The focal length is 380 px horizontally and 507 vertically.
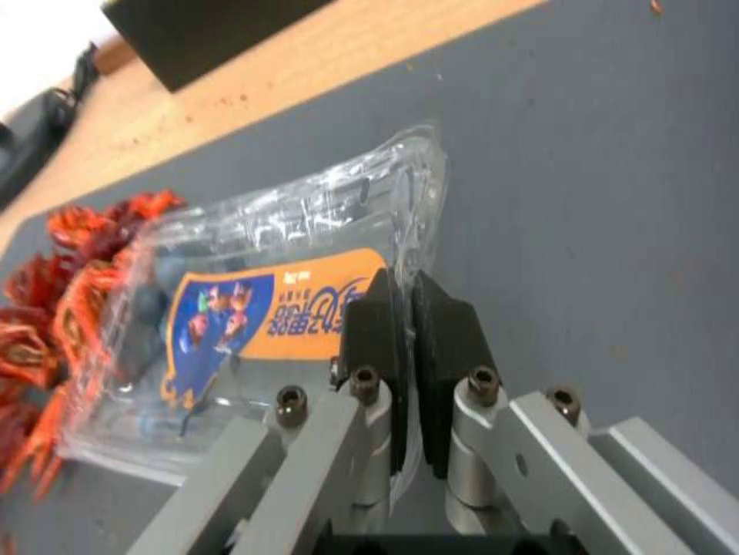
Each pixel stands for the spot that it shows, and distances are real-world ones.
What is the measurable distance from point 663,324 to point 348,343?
4.43 inches

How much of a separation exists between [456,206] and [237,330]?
0.12 m

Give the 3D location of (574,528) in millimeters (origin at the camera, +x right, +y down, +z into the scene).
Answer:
(35, 31, 64)

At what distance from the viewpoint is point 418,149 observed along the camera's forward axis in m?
0.17

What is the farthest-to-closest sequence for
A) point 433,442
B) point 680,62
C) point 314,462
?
point 680,62
point 433,442
point 314,462

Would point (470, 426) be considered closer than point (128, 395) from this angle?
Yes

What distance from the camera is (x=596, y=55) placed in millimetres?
189

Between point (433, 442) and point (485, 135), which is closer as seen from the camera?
point (433, 442)

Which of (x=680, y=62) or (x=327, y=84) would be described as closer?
(x=680, y=62)

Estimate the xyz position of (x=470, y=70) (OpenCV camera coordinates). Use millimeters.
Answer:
(59, -96, 223)

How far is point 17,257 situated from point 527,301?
0.50 metres

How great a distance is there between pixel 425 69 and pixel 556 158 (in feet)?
0.34

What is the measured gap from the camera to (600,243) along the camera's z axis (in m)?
0.15

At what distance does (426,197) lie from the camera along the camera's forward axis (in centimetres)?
16.2

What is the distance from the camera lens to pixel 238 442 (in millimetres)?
74

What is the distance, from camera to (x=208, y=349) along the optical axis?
0.18 m

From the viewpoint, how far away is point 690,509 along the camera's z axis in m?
0.06

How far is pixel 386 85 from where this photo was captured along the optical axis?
0.822 ft

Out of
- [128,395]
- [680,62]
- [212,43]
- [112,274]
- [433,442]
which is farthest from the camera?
[212,43]

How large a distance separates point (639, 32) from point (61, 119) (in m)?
0.63

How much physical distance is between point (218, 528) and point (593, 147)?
0.18 meters

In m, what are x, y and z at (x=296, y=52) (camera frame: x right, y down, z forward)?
(-0.065, -0.152, 0.324)

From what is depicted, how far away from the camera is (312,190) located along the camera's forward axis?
7.53 inches
